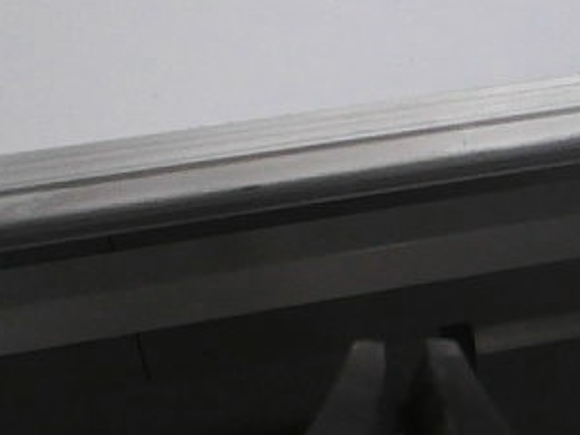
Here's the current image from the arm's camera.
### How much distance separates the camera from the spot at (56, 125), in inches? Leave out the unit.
9.5

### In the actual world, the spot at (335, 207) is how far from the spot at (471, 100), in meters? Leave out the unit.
0.045

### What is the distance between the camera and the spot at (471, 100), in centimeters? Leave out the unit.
24.0

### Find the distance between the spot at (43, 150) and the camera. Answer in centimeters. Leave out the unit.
24.0

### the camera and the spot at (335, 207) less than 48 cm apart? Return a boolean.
True

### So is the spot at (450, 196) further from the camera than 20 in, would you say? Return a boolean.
False

